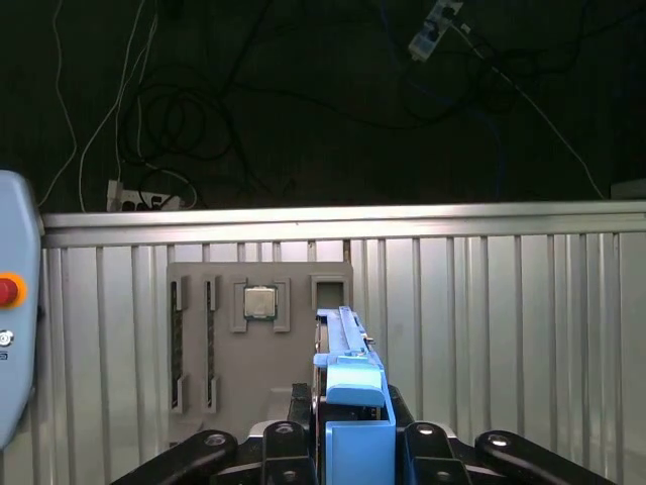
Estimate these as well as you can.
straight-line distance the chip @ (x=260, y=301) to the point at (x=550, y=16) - 144.8cm.
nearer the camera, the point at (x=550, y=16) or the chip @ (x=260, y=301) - The chip @ (x=260, y=301).
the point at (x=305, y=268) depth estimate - 44.3cm.
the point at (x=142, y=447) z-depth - 44.8cm.
